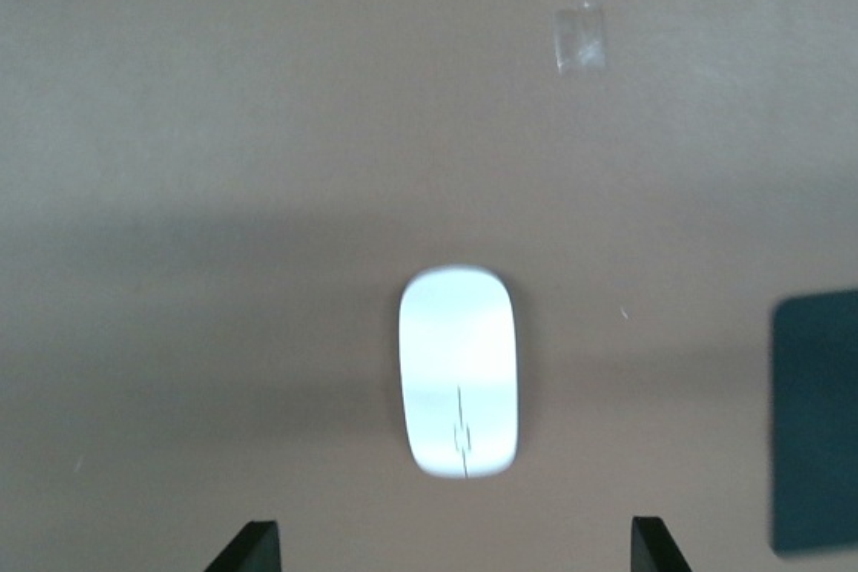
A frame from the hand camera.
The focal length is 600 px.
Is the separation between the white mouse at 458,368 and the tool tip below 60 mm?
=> Nope
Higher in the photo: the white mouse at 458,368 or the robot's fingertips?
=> The white mouse at 458,368
